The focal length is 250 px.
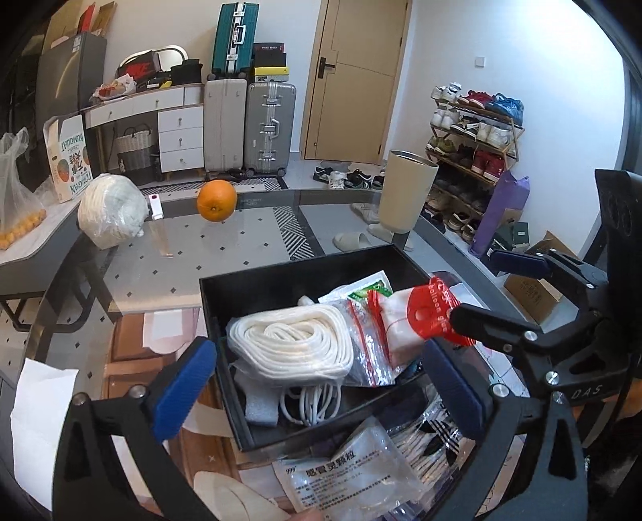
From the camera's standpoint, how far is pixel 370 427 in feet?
0.461

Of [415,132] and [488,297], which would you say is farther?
[415,132]

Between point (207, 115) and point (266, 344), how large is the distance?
1.782 metres

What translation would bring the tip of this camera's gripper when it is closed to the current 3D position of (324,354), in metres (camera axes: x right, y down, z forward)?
(0.003, 0.018, 0.011)

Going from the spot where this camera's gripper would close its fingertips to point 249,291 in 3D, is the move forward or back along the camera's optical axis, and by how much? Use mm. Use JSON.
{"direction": "forward", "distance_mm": 52}

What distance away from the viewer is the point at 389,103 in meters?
2.091

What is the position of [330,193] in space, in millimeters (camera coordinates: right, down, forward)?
(23, -156, 511)

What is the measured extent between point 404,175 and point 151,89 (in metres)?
1.858

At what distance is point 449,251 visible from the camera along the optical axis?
0.392 m

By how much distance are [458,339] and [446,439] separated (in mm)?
77

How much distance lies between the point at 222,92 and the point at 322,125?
42.75 inches

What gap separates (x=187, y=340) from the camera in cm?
19.6

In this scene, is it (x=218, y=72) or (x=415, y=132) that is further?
(x=415, y=132)

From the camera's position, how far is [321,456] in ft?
0.455

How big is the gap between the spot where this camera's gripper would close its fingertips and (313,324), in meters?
0.034

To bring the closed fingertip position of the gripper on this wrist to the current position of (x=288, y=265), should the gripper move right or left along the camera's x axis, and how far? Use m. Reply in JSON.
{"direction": "left", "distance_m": 0.024}

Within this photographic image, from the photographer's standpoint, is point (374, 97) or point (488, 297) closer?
point (488, 297)

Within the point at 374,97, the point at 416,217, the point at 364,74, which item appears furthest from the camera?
the point at 374,97

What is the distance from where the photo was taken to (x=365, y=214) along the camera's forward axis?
0.453m

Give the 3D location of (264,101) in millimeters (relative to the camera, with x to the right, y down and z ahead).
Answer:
(-385, -1141, 1391)

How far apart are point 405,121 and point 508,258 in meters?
2.511

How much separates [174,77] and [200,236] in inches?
66.87

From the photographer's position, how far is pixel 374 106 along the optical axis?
2.086 metres

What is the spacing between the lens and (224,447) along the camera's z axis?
5.18 inches

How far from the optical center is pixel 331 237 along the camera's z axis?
0.376 metres

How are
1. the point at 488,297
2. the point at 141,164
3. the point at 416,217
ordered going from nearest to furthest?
the point at 488,297 < the point at 416,217 < the point at 141,164

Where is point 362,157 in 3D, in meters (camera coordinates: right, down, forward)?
(0.458, -1.177, 2.456)
